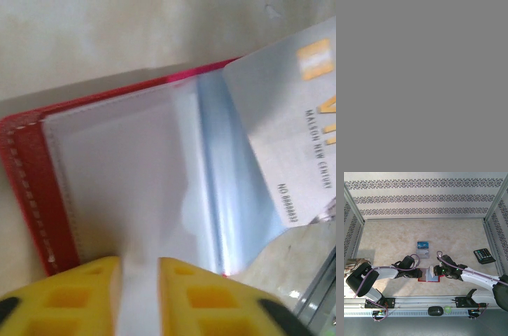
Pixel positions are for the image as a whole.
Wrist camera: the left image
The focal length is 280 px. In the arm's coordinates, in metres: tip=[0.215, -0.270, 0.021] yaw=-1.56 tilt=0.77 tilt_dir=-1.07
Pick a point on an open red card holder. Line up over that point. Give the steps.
Open red card holder: pixel (22, 190)
Spot straight below the gripper: (129, 266)
Offset right in the picture ≈ -0.035 m
Offset up in the picture ≈ 0.031 m
Picture right, in the arm's axes = (cos(yaw), sin(yaw)) = (cos(-1.56), sin(-1.56)) = (0.011, -1.000)
Picture up, in the arm's axes = (-sin(yaw), cos(yaw)) = (1.000, 0.011)
Move = offset right × picture right + offset up × picture up = -0.035 × (0.011, -1.000) + 0.031 × (1.000, 0.011) = (0.031, 0.035) m
New position = tip + move = (0.215, -0.270) + (0.031, 0.035) = (0.246, -0.235) m
Distance to move = √(0.031² + 0.035²) = 0.047 m
Already lined up (within 0.02 m)? 0.047 ≥ 0.02, so no
